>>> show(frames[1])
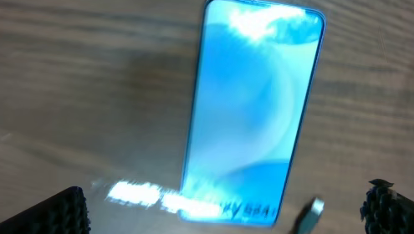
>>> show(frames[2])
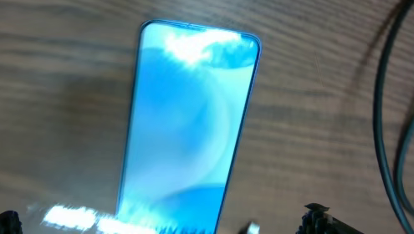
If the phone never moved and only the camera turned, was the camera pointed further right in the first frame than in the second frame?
No.
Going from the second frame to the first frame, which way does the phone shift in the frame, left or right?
Right.
